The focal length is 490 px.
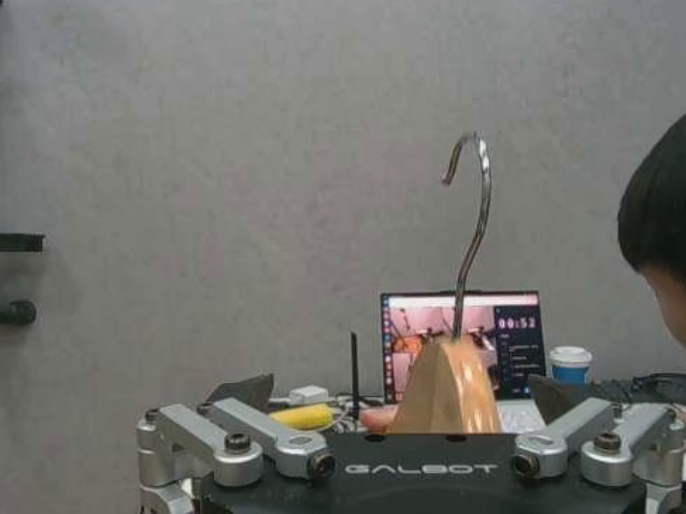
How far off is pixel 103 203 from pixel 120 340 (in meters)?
0.302

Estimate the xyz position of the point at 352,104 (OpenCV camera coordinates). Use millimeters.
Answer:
(26, -340, 1078)

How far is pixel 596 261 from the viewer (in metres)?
1.068

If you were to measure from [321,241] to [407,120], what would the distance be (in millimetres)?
330

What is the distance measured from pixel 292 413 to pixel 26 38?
98.9cm

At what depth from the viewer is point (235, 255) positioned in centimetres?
110.4

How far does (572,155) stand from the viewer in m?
1.062

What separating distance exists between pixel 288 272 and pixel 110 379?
0.457m

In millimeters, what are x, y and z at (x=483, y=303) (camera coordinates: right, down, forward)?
(278, 89, 948)

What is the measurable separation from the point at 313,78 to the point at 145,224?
0.490 meters

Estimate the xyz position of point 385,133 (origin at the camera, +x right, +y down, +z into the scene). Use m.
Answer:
(0.098, -0.278, 1.078)

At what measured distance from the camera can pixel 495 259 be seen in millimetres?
1078

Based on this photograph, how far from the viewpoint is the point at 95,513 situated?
1.142 m

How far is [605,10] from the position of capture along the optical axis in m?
1.049

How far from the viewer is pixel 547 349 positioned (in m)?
1.082

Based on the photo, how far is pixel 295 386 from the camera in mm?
1109

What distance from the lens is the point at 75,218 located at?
1.114 metres

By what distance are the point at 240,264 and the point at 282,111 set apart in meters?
0.348
